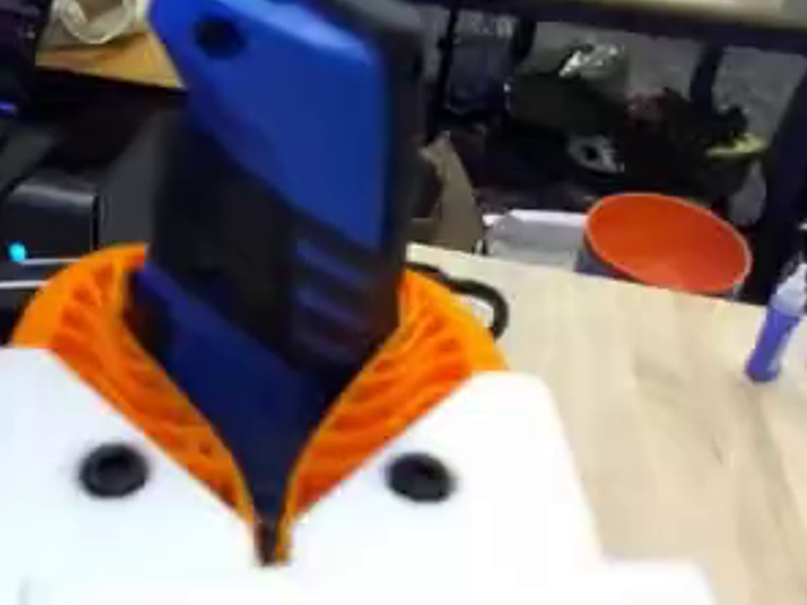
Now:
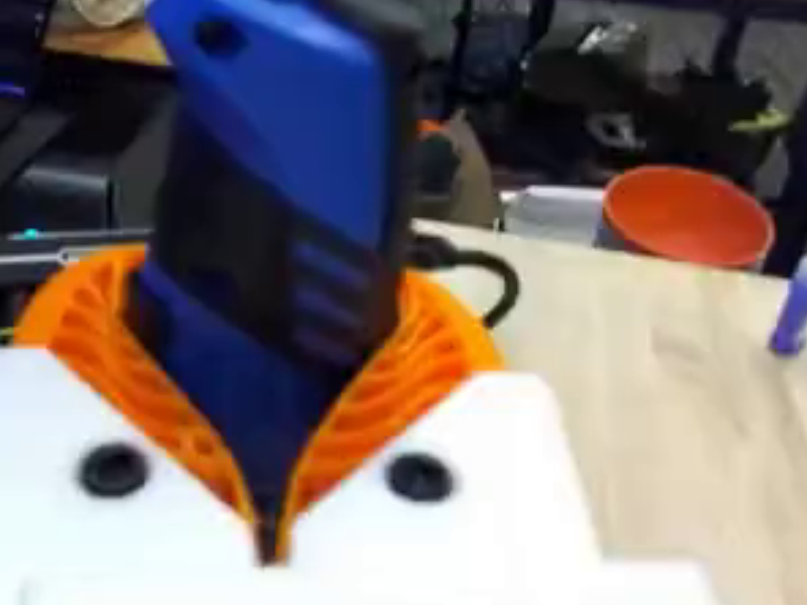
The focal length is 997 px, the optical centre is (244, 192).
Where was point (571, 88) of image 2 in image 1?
[552, 112]
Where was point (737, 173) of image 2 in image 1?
[714, 199]
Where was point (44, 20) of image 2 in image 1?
[35, 37]
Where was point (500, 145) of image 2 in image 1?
[483, 168]
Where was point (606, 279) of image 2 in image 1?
[587, 303]
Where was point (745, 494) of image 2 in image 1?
[721, 517]
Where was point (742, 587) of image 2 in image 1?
out of view
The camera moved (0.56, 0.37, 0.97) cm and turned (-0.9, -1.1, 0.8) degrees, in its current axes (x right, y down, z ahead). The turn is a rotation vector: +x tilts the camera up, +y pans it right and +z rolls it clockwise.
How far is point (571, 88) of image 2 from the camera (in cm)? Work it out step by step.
Same point in image 1: (552, 112)
Lens distortion: small
Corrected for the turn = (552, 112) rotated by (0.9, 1.1, -0.8) degrees = (572, 91)
Parallax in y = 91 - 88 = 3 px, too small to triangulate
Depth ≈ 251.4 cm
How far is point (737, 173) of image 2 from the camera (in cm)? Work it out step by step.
Same point in image 1: (714, 199)
Lens distortion: small
Corrected for the turn = (714, 199) rotated by (0.9, 1.1, -0.8) degrees = (738, 177)
Parallax in y = 177 - 173 = 4 px, too small to triangulate
Depth ≈ 234.6 cm
